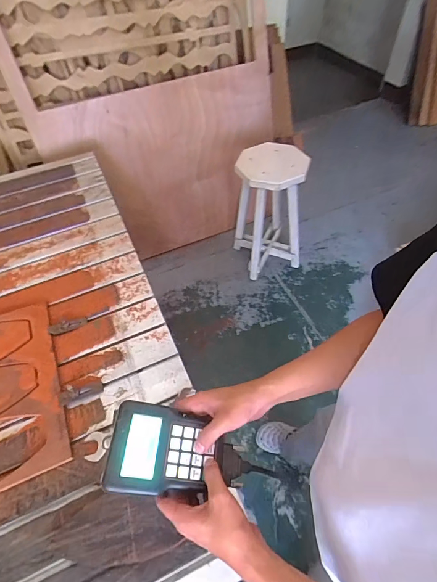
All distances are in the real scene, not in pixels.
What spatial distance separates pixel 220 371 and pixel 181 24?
5.511ft

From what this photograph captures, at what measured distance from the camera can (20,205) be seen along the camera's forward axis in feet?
3.95

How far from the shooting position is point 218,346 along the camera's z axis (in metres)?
1.69

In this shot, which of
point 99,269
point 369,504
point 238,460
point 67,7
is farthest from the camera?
point 67,7

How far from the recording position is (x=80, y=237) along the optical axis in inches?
44.82

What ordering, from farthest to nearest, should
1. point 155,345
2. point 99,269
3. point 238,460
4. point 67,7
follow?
point 67,7 → point 99,269 → point 155,345 → point 238,460

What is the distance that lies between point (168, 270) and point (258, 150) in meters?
0.87

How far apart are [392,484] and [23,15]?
6.466 feet

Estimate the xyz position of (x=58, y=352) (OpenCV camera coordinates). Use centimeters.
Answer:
(-40.3, 15.4, 86.7)

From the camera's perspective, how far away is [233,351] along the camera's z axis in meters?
1.67

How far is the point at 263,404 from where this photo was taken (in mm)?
474

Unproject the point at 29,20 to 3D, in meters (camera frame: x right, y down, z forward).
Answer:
(-0.790, -1.132, 1.440)

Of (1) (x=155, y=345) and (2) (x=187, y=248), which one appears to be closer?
(1) (x=155, y=345)

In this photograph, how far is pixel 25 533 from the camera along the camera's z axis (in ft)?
2.11

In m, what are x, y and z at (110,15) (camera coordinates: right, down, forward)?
(-0.460, -1.176, 1.472)

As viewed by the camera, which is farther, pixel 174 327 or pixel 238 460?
pixel 174 327

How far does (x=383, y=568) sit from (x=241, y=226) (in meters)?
1.94

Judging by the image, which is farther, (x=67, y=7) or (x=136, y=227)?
(x=136, y=227)

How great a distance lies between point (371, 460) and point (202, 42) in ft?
6.42

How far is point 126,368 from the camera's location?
33.24 inches

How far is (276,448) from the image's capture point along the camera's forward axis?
4.491 ft

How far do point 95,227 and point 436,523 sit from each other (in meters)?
1.14

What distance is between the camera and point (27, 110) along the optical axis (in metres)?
1.49
